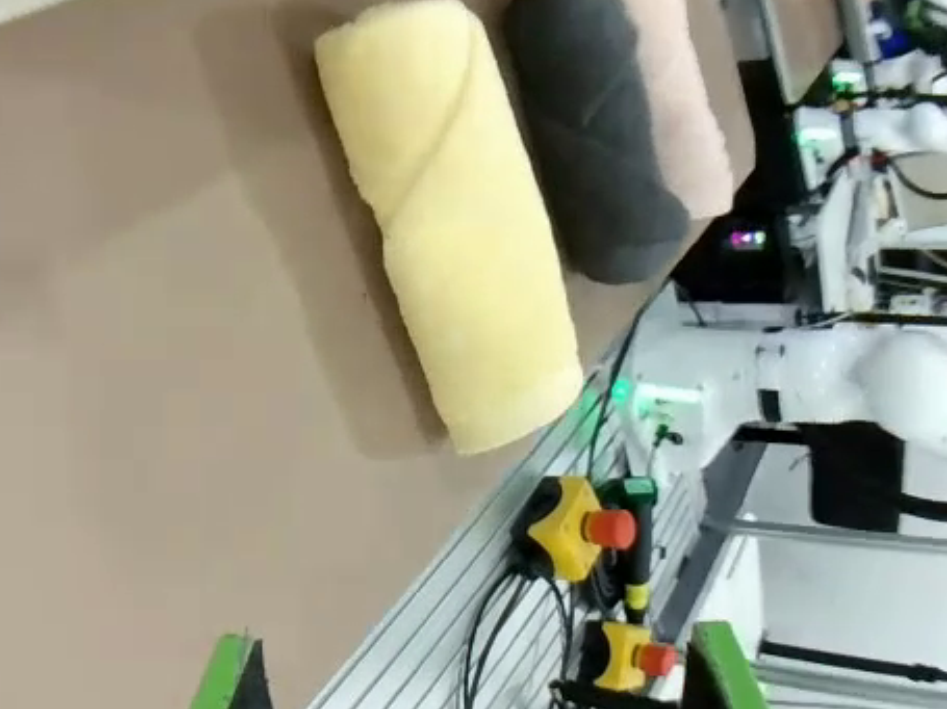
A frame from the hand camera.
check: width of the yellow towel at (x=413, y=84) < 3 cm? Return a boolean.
False
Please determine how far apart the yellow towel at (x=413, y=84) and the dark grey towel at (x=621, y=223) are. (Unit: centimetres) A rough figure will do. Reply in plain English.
The actual distance between the yellow towel at (x=413, y=84) and the dark grey towel at (x=621, y=223) is close to 20 cm.
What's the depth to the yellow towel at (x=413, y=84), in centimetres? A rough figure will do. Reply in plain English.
The yellow towel at (x=413, y=84) appears at a camera distance of 29 cm.
